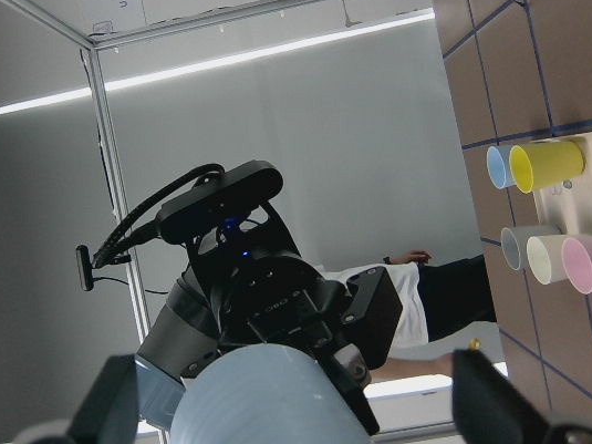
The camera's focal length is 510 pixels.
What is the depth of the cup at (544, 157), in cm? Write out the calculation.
Actual span ~ 6.6 cm
Opposite edges: (539, 141), (553, 182)
Span in pixels = sqrt((553 - 539)**2 + (182 - 141)**2) = 43 px
Depth = focal length * actual span / span in pixels = 510 * 6.6 / 43 = 78.3 cm
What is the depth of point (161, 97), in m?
2.554
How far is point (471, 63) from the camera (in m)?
1.141
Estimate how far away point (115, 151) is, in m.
1.471
